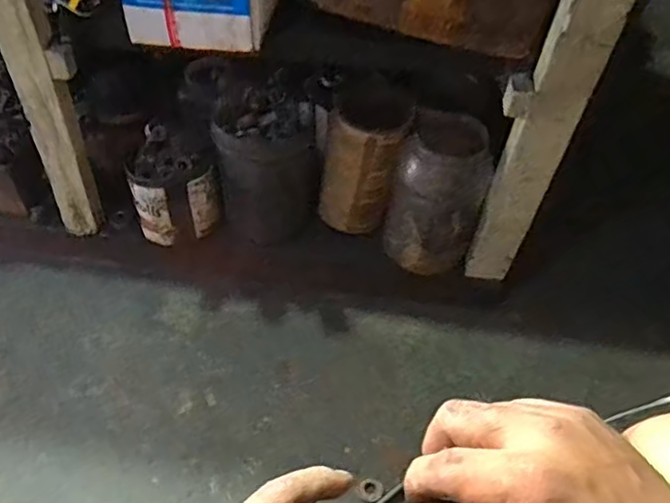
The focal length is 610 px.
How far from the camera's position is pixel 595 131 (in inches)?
50.42

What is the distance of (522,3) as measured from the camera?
0.796 metres

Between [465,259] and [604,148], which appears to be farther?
[604,148]

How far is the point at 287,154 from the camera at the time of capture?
1.009m

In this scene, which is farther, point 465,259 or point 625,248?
point 625,248

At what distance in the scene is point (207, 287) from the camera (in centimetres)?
115.1

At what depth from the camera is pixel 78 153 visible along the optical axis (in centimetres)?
98.0

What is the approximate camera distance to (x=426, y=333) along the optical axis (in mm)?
1110

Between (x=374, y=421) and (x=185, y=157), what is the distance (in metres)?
0.532

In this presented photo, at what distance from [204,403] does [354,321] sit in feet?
1.044

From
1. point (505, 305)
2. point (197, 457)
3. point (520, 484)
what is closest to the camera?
point (520, 484)

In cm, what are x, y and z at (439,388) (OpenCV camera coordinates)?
(17.8, 24.4, 108.8)

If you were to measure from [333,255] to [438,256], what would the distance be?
195 mm

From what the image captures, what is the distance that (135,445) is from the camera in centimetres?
92.9

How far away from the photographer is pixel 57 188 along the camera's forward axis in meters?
1.033

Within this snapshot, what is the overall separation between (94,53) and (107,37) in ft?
0.132

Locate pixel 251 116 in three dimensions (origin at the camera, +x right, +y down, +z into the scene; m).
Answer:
(-0.133, -0.202, 0.947)

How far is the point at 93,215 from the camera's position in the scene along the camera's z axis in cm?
107.1

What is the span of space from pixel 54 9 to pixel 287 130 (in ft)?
1.297

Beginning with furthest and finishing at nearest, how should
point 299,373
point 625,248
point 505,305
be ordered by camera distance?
point 625,248, point 505,305, point 299,373

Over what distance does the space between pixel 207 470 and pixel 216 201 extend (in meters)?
0.463

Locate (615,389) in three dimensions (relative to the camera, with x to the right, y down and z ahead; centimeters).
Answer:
(46.2, 23.6, 107.7)

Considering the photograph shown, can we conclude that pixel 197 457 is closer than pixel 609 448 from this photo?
No
